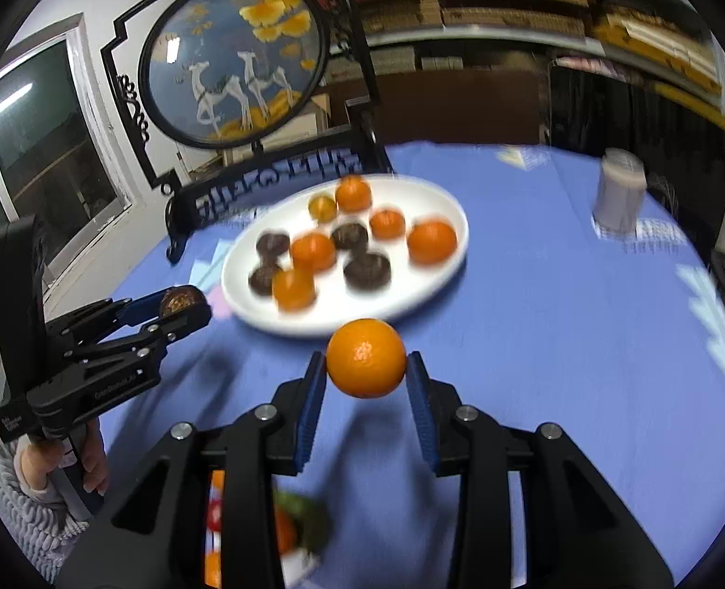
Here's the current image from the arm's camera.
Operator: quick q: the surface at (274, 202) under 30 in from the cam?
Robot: Yes
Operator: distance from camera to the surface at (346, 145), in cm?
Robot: Maybe 40.9 cm.
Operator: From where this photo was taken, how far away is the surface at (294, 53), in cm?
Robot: Its depth is about 29.2 cm.
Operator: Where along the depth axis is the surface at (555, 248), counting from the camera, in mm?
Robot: Approximately 249 mm.
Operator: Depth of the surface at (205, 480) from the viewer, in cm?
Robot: It's roughly 5.7 cm from the lens.
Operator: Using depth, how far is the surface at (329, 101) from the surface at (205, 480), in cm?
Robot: 125.5 cm
